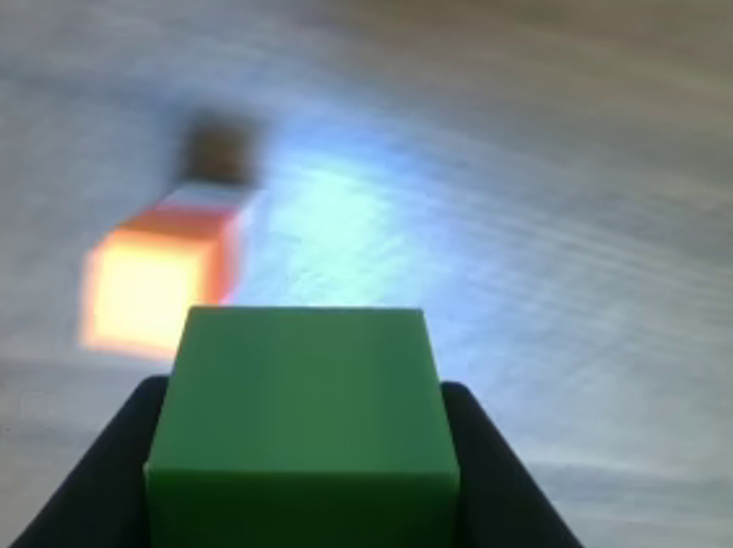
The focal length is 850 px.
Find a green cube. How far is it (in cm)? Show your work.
Location: (305, 460)
Edges: (149, 467), (456, 467)
Size in the image = 456 − 149 = 307 px
Actual size ≈ 2.8 cm
Depth = focal length × actual size / size in the image = 850 × 2.8 / 307 = 7.8 cm
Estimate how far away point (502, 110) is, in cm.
26.5
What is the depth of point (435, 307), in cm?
27.8
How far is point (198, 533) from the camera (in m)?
0.08
